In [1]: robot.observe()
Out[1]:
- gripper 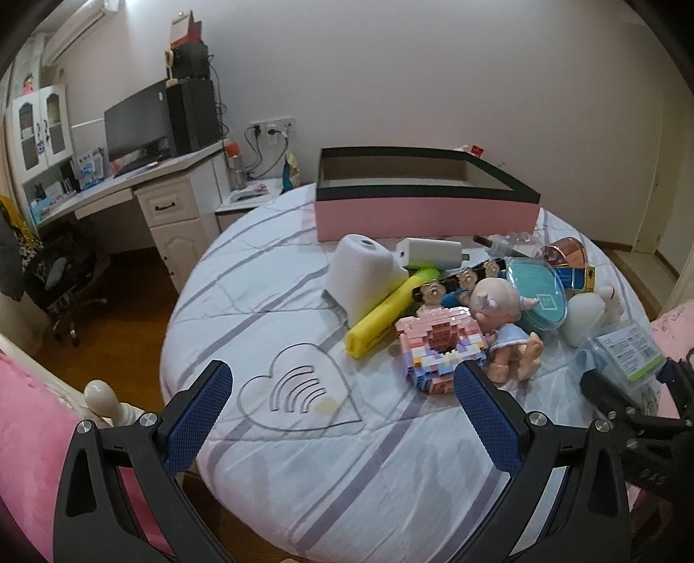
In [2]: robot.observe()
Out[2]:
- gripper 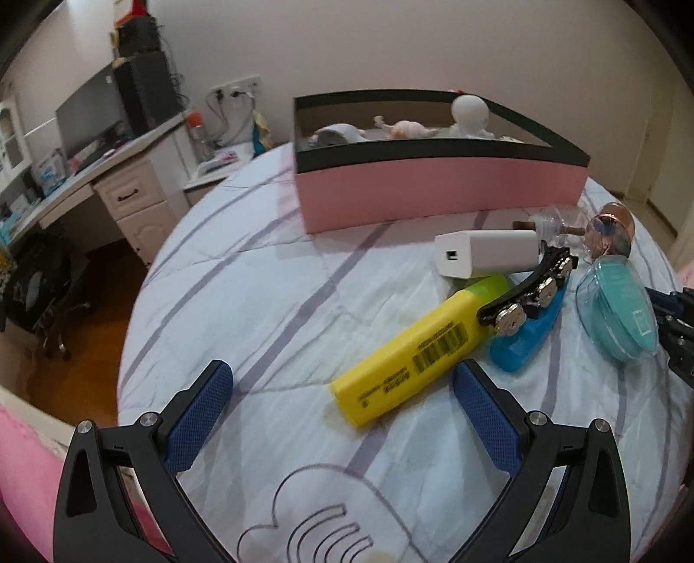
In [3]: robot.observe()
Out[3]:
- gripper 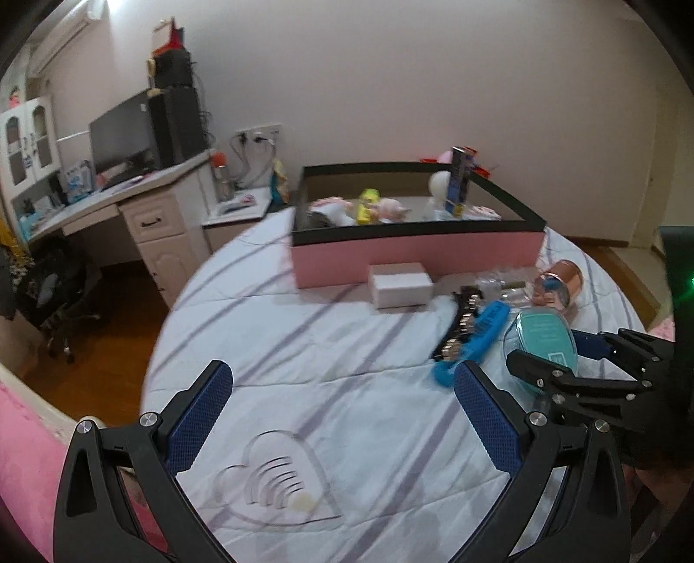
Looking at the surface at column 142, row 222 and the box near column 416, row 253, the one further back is the surface at column 142, row 222.
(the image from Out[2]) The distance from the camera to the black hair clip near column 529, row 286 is 0.101 meters.
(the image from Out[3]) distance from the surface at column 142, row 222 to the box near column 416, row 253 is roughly 1.116 meters
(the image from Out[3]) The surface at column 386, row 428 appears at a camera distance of 0.139 meters.
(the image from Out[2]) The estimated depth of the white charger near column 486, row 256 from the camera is 0.111 meters.
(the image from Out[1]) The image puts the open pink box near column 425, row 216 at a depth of 0.267 meters.
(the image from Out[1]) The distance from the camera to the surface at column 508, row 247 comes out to 0.208 meters.
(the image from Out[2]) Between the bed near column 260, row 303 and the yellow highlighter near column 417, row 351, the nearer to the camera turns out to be the yellow highlighter.
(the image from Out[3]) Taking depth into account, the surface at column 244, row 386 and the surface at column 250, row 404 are 0.016 meters apart.
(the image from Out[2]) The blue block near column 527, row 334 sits 0.098 meters from the camera.
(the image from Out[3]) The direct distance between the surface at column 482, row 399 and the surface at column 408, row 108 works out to 1.437 meters.
